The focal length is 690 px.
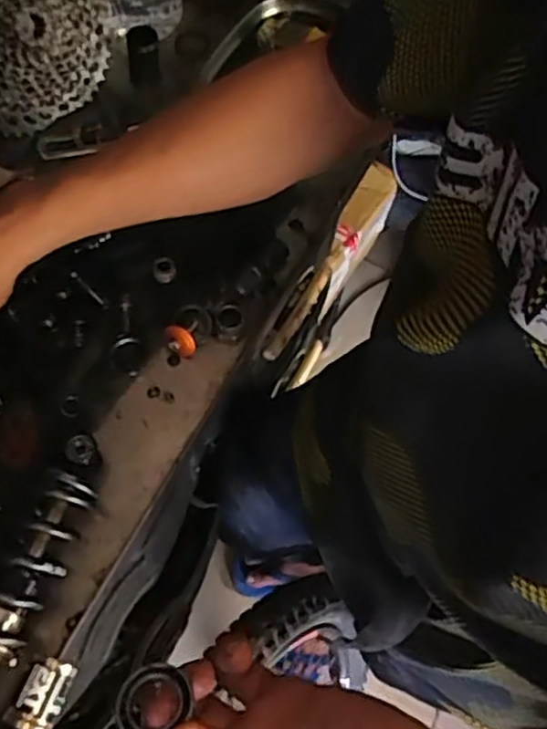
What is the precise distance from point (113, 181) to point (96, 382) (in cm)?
18.9

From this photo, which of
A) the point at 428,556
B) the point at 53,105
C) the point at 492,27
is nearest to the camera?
the point at 492,27

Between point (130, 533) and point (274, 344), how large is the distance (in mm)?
257

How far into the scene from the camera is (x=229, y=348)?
1.956 ft

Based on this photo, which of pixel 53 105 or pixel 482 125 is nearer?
pixel 482 125

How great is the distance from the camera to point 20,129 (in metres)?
0.657

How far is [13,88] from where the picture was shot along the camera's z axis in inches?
24.89

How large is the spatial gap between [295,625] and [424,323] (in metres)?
0.552

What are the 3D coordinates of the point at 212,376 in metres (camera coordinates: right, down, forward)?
(-0.053, 0.008, 0.587)

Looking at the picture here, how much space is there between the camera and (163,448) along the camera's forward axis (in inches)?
22.16

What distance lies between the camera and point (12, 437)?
1.815 feet

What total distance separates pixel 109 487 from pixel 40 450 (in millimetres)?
62

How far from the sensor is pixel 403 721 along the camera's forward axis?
33.5 centimetres

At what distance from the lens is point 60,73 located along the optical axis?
0.654 meters

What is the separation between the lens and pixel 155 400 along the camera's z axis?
0.576 m

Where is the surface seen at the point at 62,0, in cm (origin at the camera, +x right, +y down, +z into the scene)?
(-20.2, -34.9, 62.8)

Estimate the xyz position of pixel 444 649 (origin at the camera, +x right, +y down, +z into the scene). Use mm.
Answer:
(112, 187, 483)

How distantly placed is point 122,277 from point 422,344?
33.0 cm

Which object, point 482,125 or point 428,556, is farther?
point 428,556

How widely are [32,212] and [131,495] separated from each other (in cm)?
23.2

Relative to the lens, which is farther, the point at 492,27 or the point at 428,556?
the point at 428,556

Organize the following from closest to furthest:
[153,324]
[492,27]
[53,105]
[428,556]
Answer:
1. [492,27]
2. [428,556]
3. [153,324]
4. [53,105]

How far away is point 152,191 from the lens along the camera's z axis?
0.459 metres
